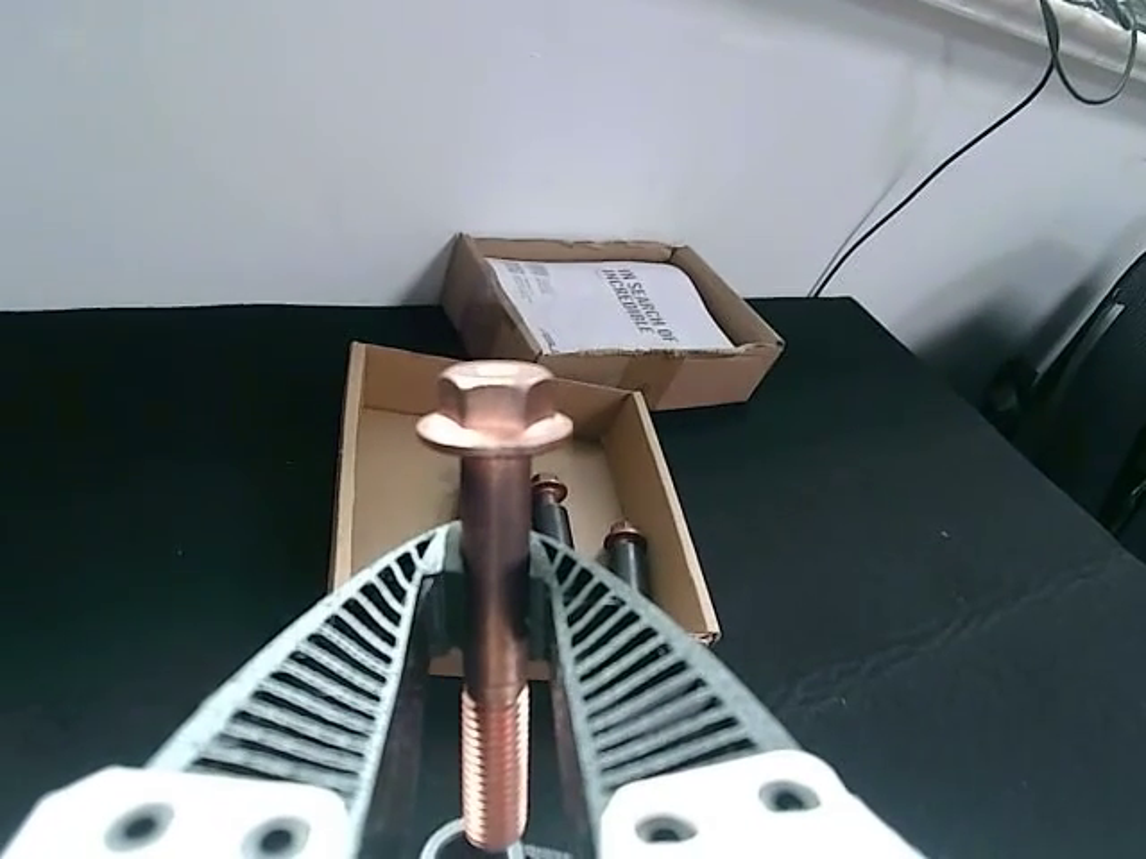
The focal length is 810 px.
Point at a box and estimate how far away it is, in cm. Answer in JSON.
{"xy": [674, 380], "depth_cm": 49.3}
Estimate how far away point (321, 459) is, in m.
0.378
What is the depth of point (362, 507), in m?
0.357
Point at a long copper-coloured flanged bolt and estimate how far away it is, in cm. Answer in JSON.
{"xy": [495, 419], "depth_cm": 11.4}
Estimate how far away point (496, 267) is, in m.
0.489
